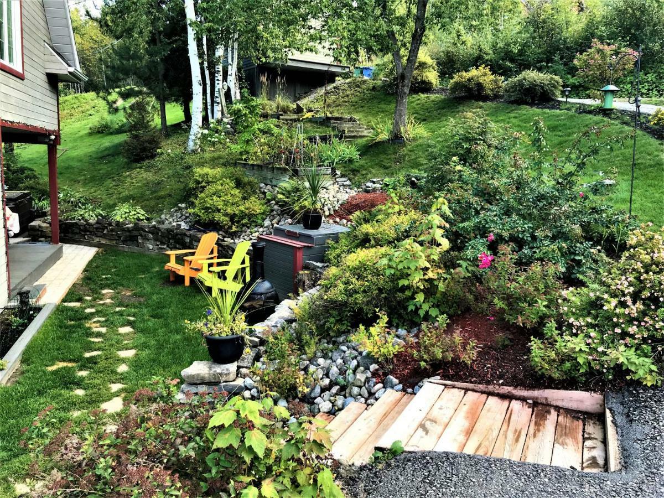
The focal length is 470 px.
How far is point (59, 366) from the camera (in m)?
4.570
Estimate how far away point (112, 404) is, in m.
3.896
